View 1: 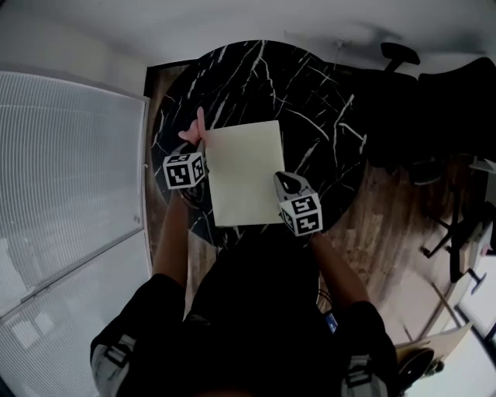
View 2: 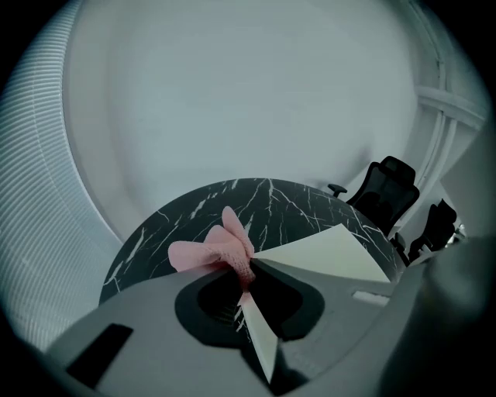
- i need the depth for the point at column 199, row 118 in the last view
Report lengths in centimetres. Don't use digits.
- fifty-one centimetres
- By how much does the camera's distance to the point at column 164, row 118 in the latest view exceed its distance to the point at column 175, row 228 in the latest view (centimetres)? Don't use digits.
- twenty-three centimetres
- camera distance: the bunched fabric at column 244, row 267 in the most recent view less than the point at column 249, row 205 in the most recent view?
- yes
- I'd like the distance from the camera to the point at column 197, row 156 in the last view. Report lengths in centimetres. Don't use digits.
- sixty-two centimetres
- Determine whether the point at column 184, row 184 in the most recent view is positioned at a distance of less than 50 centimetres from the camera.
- no
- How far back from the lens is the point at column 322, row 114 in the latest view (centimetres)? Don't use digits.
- fifty-five centimetres
